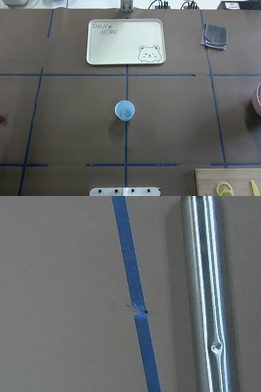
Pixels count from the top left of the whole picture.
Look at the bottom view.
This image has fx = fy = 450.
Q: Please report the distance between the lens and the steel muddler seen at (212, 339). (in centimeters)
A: 34.3 cm
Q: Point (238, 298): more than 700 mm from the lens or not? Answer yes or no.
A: no
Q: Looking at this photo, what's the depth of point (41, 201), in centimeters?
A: 34.1 cm
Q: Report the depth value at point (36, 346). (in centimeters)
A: 34.7 cm
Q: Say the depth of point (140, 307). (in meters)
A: 0.353 m
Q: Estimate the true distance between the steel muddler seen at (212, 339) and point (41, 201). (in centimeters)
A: 16.5 cm
